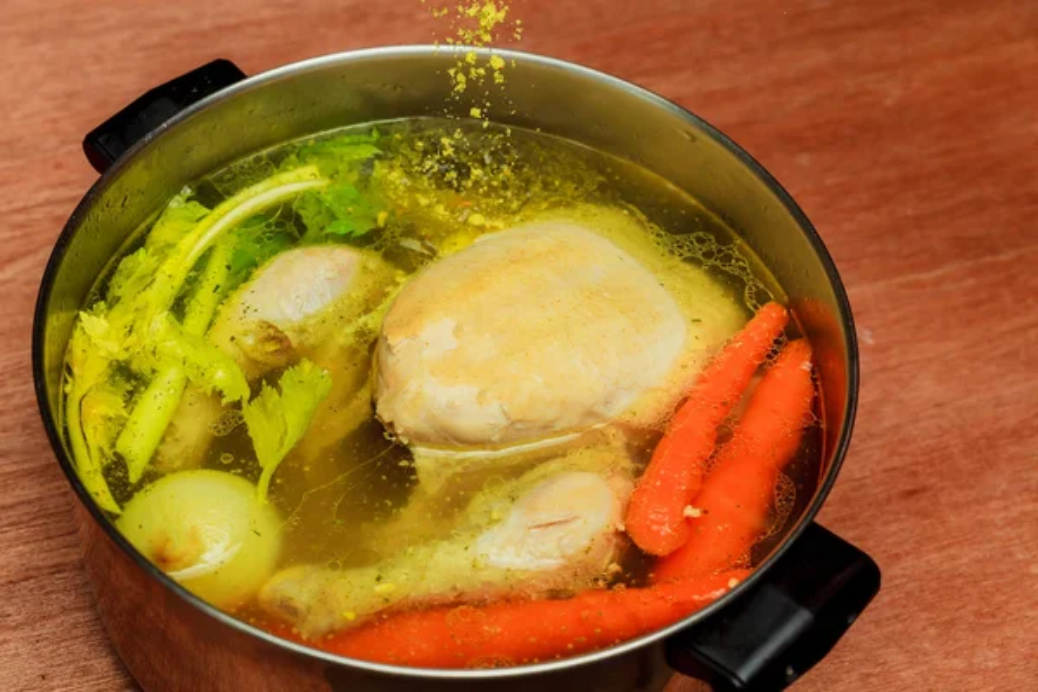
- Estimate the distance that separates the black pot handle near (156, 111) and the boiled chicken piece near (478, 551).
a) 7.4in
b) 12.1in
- a
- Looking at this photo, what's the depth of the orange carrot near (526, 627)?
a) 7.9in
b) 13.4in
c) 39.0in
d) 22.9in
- d
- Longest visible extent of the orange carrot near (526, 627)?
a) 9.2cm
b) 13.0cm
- b
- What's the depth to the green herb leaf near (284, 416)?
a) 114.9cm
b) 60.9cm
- b
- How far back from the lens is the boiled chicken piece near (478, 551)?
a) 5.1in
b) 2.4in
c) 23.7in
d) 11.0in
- c
